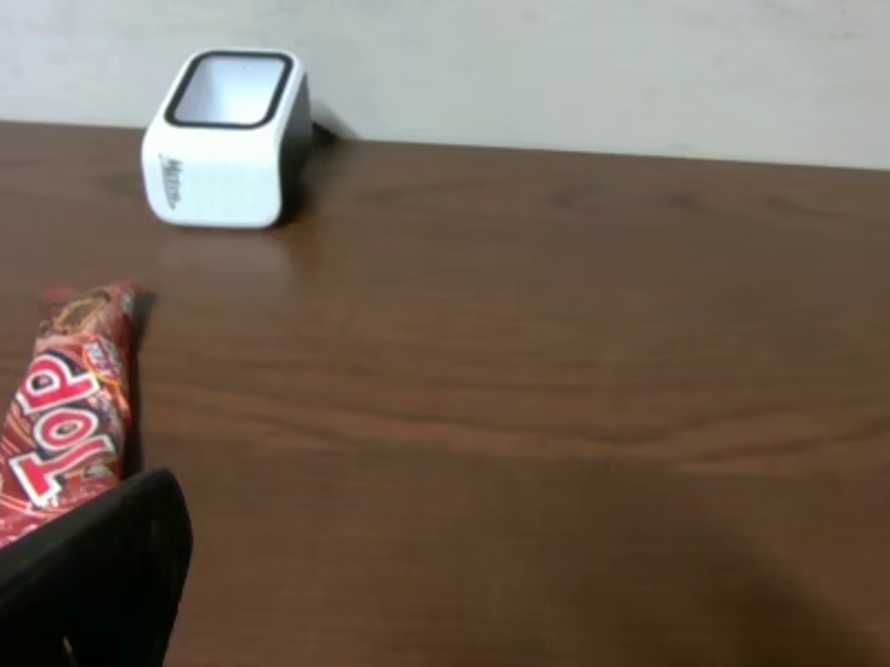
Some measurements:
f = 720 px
Input: How far to the side of the end effector does the white barcode scanner lie? I need it in centimeters. Just the number. Count left as positive.
Output: 20.1
Input: How far to the side of the end effector does the red snack packet lie? I need it in centimeters. Just the number. Count left as positive.
Output: 19.8
Input: How much farther forward along the gripper's pointing direction is the red snack packet than the fingertips? I need it in centimeters. Just the number.
Output: 17.6
Input: How far in the gripper's pointing direction does the white barcode scanner lie beyond the fingertips? I need it in centimeters. Just the number.
Output: 38.5
